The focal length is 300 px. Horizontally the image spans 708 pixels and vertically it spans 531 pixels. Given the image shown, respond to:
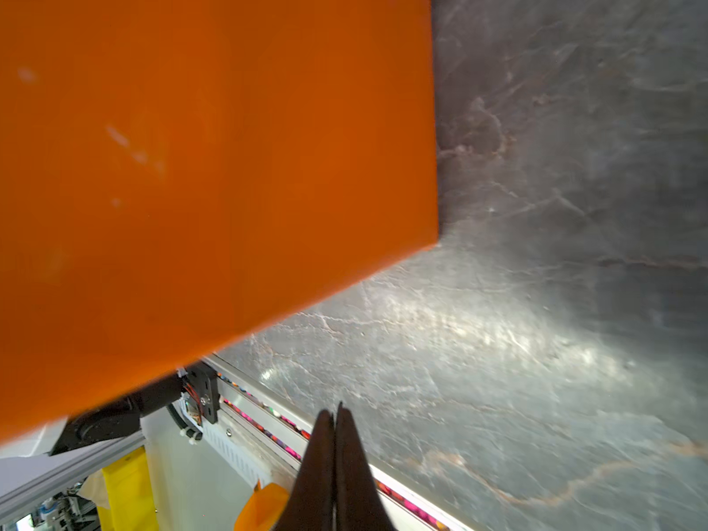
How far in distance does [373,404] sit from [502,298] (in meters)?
0.114

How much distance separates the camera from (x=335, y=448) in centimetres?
7.6

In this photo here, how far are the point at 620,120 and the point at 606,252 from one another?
4.6 centimetres

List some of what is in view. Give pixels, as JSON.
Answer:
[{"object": "paper", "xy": [157, 184]}]

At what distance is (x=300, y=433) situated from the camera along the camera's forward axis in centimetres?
27.9

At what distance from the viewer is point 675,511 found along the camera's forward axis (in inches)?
5.05

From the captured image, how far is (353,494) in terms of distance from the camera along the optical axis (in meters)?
0.063

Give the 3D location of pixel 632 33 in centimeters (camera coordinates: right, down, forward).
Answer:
(9.7, -7.7, 10.9)

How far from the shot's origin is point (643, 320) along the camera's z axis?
0.402 feet

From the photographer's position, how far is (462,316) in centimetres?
16.4

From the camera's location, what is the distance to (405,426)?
20.0 centimetres

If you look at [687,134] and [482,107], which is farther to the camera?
[482,107]

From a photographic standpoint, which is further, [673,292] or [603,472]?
[603,472]

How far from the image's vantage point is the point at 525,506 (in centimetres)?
16.3

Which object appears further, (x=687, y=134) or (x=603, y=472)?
(x=603, y=472)

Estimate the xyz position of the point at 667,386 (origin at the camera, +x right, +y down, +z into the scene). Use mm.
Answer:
(118, 42, 122)

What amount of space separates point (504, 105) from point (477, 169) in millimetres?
27
